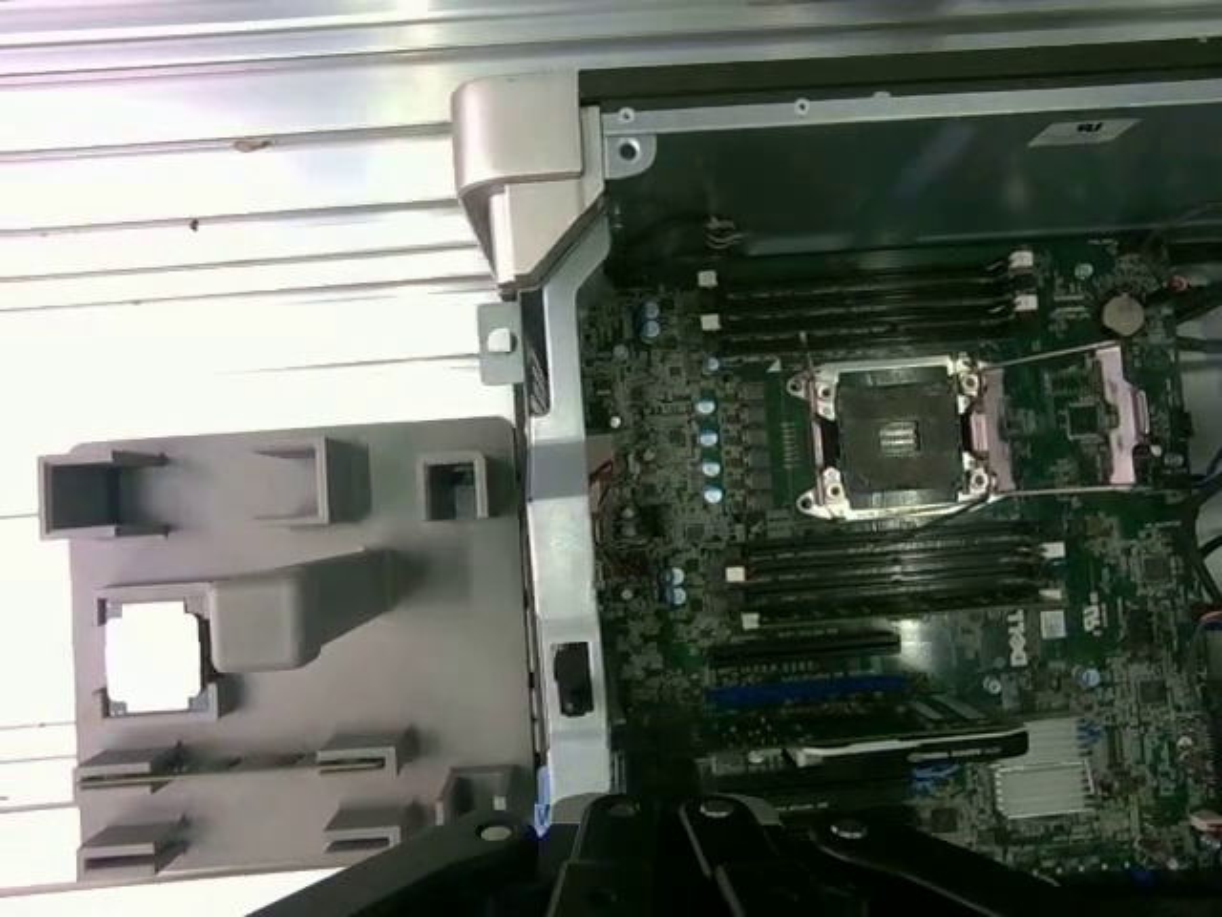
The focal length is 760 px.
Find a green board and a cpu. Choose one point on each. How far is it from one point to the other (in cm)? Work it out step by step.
Green board: at (669, 480), depth ≈ 35.8 cm
Cpu: at (155, 656), depth ≈ 34.6 cm
Offset across the image ≈ 25.2 cm
Depth offset = 35.8 - 34.6 = 1.2 cm
Total distance = √(offset across the image² + depth offset²) = √(25.2² + 1.2²) = 25.2 cm
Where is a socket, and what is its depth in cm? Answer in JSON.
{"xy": [898, 436], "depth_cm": 35.8}
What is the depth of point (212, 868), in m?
0.359
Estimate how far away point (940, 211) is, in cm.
31.8
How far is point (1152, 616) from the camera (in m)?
0.359
